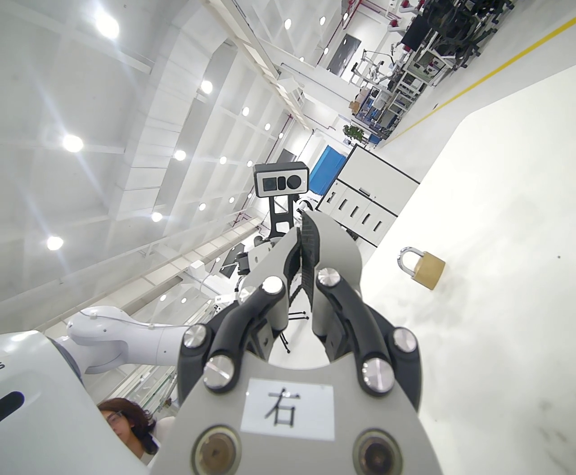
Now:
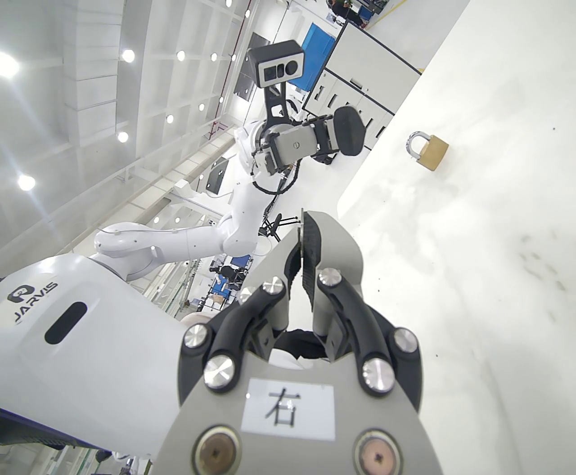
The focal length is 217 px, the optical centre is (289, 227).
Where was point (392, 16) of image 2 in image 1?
[397, 141]
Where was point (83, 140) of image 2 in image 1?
[121, 214]
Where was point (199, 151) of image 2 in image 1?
[221, 236]
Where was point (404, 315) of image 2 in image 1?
out of view
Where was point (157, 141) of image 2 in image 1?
[186, 223]
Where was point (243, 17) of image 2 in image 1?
[277, 137]
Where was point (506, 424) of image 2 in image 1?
out of view
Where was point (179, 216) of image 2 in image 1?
[186, 297]
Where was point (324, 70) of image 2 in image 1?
[336, 180]
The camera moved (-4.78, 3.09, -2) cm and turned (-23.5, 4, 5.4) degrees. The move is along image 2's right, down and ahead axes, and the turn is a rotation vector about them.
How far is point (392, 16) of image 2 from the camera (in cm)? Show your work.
Same point in image 1: (397, 141)
Lens distortion: too large to triangulate
Depth ≈ 346.8 cm
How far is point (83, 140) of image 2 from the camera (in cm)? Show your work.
Same point in image 1: (121, 214)
Lens distortion: too large to triangulate
Depth ≈ 296.6 cm
